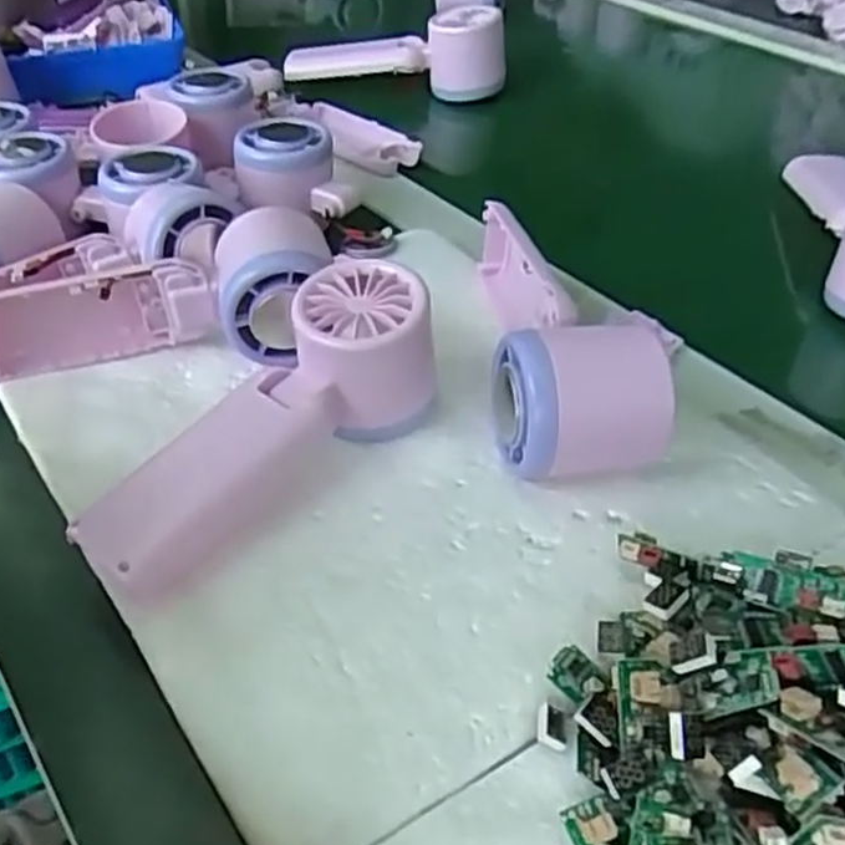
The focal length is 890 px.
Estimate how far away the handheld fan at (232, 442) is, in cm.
33.6
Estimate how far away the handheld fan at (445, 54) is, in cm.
69.0
